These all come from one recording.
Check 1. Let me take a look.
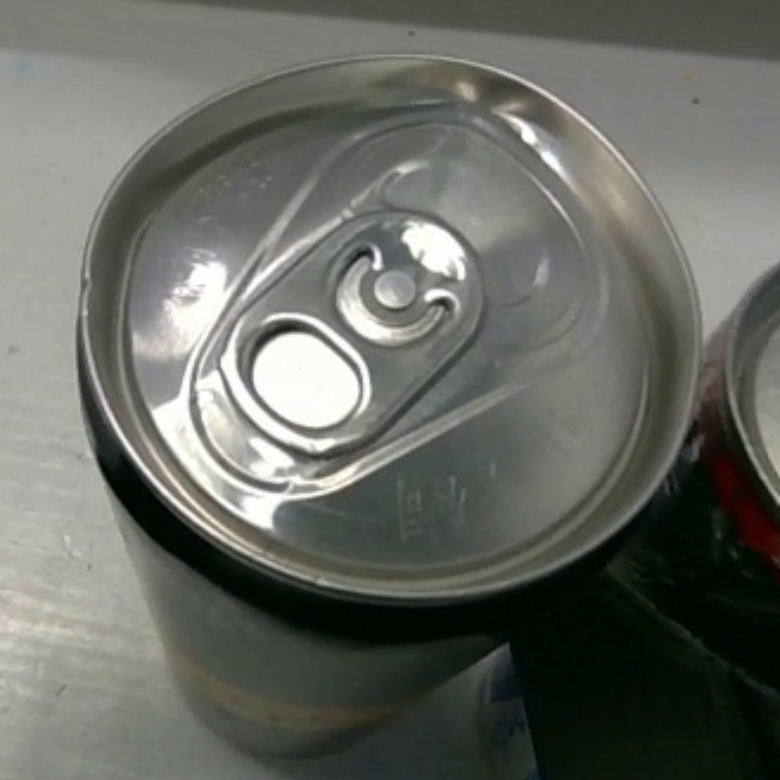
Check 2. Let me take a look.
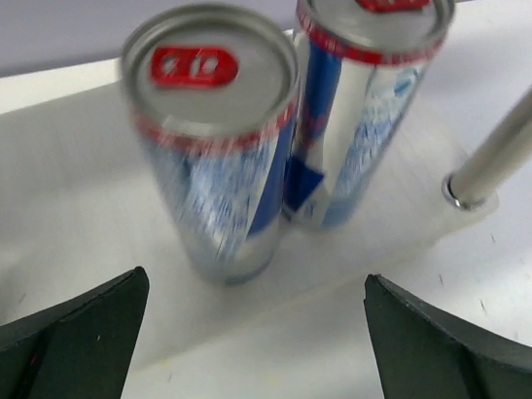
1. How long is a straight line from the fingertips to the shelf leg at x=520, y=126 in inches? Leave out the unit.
6.1
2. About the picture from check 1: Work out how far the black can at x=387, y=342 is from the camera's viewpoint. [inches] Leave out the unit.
3.0
